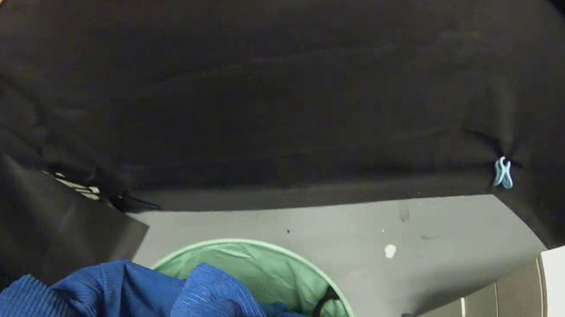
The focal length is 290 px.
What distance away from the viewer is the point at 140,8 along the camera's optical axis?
0.415m

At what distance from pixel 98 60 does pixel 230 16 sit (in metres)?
0.306

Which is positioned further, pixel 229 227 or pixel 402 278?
pixel 229 227

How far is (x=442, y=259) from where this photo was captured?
86.4cm

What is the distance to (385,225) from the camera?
1.013 meters

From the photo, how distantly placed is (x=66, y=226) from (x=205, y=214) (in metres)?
0.620

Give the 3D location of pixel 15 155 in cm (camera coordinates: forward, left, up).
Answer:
(58.7, 82.9, 6.8)

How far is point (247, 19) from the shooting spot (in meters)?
0.486

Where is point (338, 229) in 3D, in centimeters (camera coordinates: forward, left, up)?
(104.4, -22.7, -30.3)

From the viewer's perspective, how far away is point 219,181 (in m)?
0.970

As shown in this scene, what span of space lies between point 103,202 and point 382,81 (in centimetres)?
110.9

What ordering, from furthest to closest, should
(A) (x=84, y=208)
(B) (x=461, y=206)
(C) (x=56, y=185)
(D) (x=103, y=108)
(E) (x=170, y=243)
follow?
(E) (x=170, y=243), (B) (x=461, y=206), (A) (x=84, y=208), (C) (x=56, y=185), (D) (x=103, y=108)

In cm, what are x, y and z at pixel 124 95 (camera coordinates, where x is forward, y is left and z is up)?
(59.8, 37.3, 19.7)

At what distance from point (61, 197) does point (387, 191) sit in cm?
124.0

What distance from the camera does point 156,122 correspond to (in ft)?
2.295

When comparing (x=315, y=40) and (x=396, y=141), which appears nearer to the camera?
(x=315, y=40)

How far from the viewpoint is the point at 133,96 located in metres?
0.608

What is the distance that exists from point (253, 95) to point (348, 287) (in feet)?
2.553

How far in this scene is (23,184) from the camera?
607 millimetres

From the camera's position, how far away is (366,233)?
3.318ft

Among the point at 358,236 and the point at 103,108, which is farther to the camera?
the point at 358,236

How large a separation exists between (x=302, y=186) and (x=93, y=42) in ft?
2.737

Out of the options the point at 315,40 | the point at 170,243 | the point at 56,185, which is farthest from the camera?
the point at 170,243
